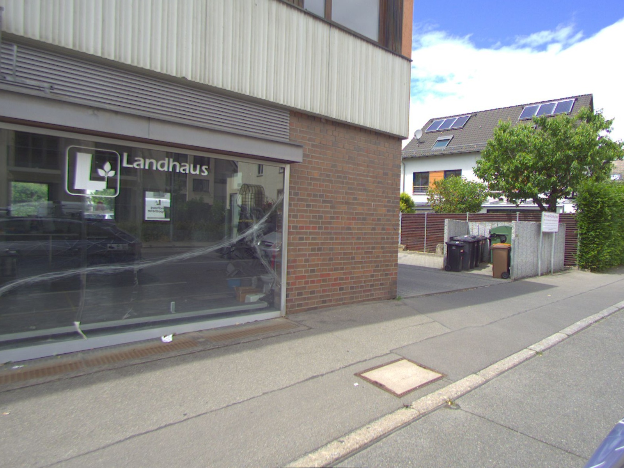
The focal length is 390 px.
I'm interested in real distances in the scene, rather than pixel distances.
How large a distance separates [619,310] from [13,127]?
9.61 m

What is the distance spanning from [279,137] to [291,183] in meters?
0.68

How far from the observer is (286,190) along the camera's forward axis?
19.0ft

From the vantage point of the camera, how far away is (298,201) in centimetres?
594

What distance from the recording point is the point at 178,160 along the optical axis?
190 inches

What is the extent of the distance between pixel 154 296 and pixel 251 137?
3.31 metres

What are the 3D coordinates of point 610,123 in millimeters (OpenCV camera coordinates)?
(11080, -3941, 14072)

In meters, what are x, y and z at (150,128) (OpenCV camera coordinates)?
(-1.77, -1.11, 4.26)

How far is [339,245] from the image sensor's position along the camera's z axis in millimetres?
6456

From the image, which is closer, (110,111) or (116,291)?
(110,111)

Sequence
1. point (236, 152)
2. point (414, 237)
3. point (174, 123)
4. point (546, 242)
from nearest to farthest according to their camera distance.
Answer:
point (174, 123)
point (236, 152)
point (546, 242)
point (414, 237)

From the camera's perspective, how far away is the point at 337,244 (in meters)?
6.44

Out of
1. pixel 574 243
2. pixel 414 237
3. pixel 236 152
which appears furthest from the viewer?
pixel 414 237

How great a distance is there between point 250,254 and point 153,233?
635cm

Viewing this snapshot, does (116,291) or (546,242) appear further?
(546,242)

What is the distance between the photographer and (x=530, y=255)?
37.3 ft

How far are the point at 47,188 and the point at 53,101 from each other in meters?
11.1

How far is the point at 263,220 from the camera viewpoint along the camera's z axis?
5554 mm

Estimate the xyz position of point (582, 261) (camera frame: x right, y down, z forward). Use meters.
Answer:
(9.21, 0.89, 13.00)

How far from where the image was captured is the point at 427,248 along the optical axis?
60.1 ft

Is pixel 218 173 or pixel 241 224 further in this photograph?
pixel 218 173

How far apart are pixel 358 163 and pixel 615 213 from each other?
11450 mm

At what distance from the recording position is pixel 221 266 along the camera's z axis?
35.8 feet
